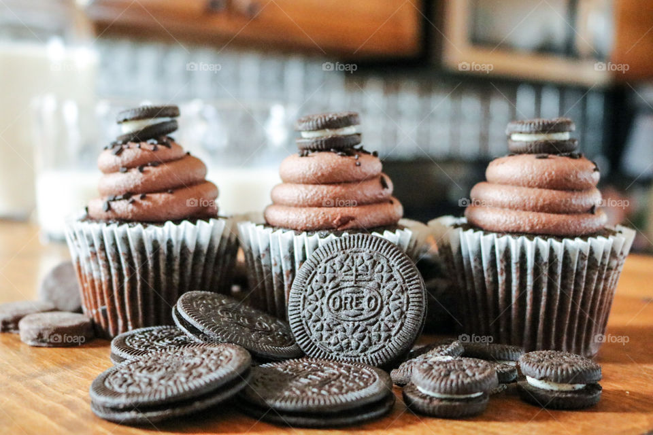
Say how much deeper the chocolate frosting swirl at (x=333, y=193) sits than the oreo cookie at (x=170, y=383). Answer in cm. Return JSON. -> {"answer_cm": 7.3}
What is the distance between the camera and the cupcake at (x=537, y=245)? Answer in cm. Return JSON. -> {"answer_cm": 33.0}
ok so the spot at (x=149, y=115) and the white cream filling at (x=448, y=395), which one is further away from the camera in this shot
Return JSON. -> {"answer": "spot at (x=149, y=115)"}
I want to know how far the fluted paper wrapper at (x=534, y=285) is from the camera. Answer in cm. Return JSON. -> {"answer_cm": 33.7}
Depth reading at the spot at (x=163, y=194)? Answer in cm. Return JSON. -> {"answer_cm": 34.9}
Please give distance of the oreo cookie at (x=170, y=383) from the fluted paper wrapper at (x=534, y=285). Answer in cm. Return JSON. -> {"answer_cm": 13.7}
